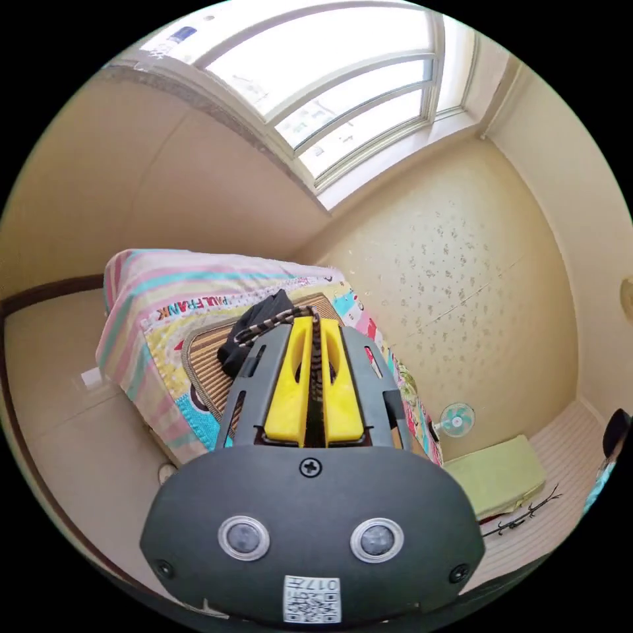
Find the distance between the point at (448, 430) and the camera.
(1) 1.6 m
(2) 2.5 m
1
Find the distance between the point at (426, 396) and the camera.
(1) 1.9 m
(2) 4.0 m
1
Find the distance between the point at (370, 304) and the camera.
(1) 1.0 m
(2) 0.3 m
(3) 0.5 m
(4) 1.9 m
4
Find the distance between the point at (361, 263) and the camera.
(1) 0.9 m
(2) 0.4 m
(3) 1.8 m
3
